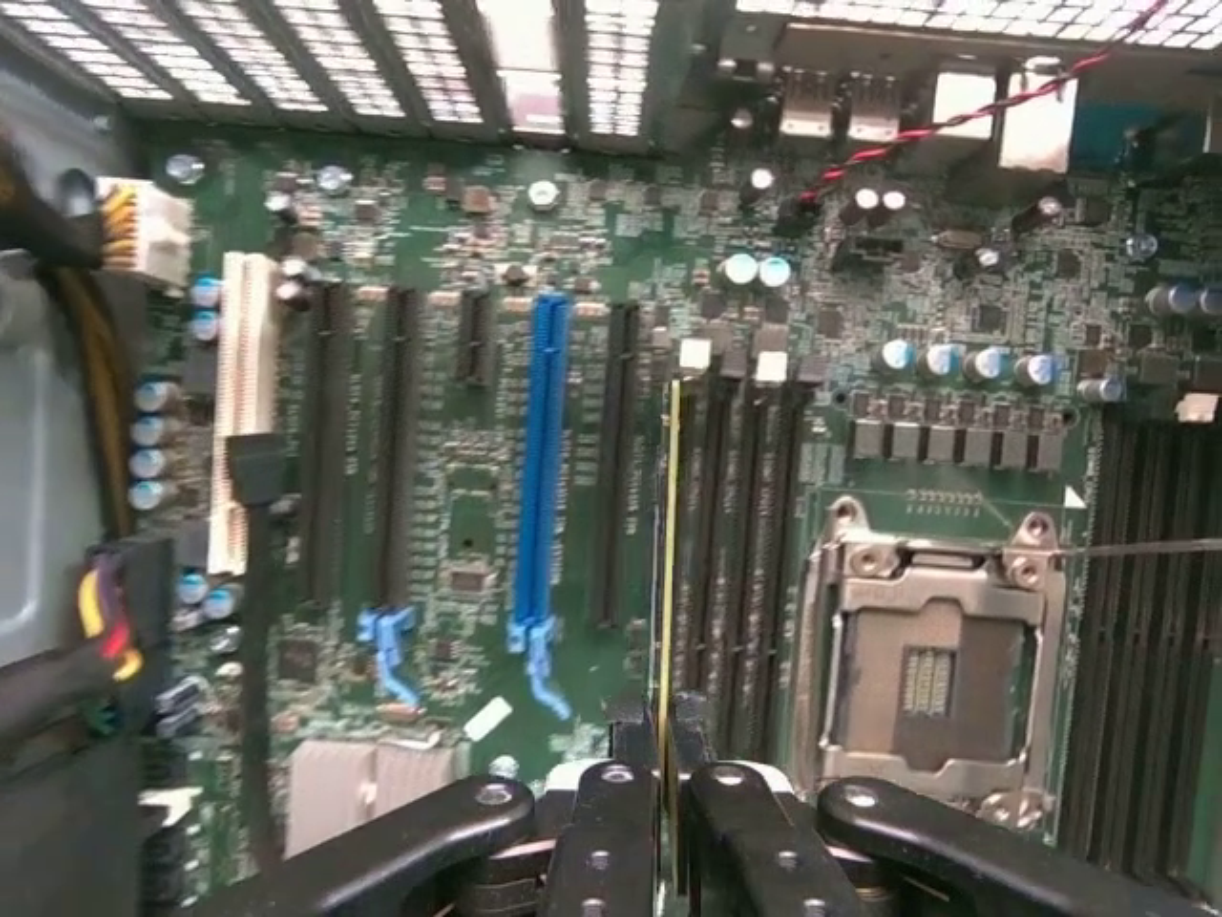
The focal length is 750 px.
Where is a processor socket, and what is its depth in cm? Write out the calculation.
Location: (927, 648)
Endpoints: (796, 648), (1057, 671)
Size in pixels = √((1057 - 796)² + (671 - 648)²) = 262 px
Real size ≈ 7.7 cm
Distance from the camera = focal length · real size / size in pixels = 750 · 7.7 / 262 = 22.0 cm
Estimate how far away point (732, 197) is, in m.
0.213
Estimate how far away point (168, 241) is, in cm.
19.8
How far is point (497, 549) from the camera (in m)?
0.217
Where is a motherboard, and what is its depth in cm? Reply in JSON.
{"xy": [655, 430], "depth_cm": 21.5}
